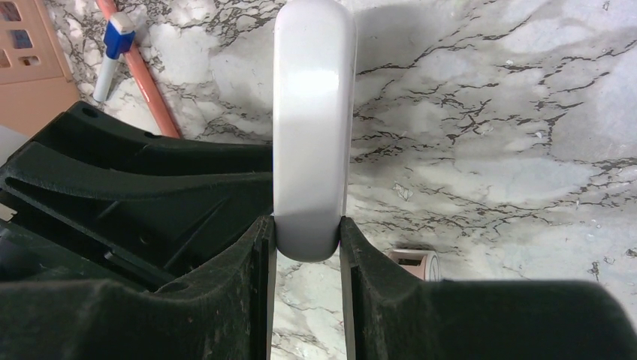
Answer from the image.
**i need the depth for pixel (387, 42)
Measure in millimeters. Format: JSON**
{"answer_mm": 160}

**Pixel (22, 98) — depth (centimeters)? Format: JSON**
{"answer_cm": 27}

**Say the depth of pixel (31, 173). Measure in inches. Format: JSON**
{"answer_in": 5}

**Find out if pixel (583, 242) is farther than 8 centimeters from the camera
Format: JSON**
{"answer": true}

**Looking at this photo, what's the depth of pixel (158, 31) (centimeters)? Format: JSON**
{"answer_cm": 23}

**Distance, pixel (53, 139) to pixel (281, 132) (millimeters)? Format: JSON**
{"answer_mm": 123}

